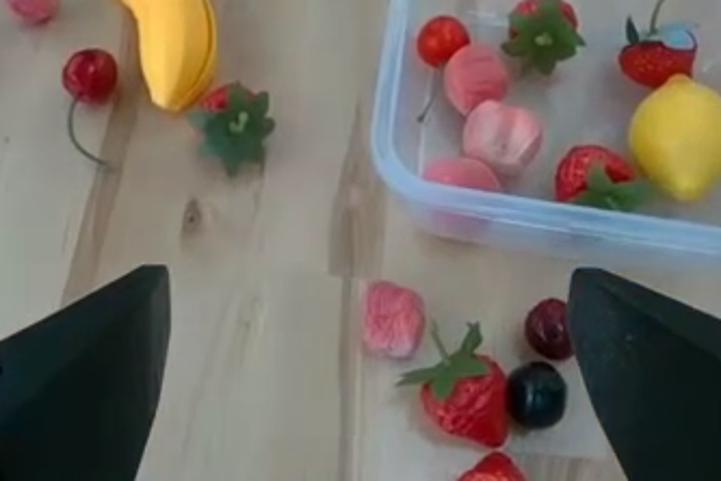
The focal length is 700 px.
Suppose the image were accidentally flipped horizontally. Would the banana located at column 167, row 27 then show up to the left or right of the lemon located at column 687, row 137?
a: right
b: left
a
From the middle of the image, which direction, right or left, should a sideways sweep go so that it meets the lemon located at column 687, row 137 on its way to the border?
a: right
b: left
a
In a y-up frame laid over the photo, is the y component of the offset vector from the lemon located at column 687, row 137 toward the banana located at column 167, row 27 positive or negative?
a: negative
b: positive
b
